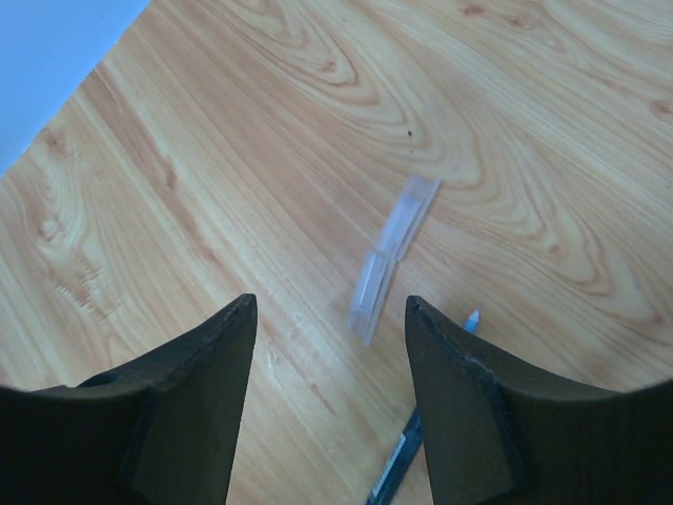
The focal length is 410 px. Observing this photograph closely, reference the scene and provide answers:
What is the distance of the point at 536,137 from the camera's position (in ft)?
0.611

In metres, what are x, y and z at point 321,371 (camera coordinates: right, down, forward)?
(-0.006, 0.060, 0.203)

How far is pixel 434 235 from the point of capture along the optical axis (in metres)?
0.195

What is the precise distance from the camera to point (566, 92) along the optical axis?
0.607 feet

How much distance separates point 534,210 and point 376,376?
105mm

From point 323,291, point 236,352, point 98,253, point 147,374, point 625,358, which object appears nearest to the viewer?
point 147,374

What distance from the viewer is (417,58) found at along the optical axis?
209 mm

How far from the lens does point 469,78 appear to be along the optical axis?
7.86 inches

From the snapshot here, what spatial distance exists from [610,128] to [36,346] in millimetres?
347

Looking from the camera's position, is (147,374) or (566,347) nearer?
(147,374)

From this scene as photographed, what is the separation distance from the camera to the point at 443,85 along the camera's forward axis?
203mm

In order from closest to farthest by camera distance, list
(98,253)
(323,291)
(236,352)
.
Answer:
(236,352) < (323,291) < (98,253)

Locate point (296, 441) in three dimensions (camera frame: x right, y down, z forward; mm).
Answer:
(-19, 95, 202)

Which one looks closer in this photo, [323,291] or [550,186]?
[550,186]

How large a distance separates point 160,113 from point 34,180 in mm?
112

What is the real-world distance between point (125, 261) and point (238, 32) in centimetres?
15.6

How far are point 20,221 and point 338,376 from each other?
252 mm

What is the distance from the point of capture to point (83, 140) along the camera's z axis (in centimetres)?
27.6

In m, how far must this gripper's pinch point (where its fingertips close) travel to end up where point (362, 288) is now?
0.056

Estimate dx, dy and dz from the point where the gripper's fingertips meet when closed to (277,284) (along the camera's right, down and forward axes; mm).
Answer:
(-23, -1, 68)

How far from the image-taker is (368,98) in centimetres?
21.5

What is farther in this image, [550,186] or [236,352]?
[550,186]

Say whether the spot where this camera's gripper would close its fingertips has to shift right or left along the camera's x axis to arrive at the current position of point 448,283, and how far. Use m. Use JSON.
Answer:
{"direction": "right", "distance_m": 0.060}

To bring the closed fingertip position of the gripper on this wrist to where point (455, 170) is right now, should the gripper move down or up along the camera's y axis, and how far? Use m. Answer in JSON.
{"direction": "up", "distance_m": 0.057}

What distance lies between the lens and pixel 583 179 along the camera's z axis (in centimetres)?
17.8

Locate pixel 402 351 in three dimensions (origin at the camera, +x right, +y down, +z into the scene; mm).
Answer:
(32, 48, 192)
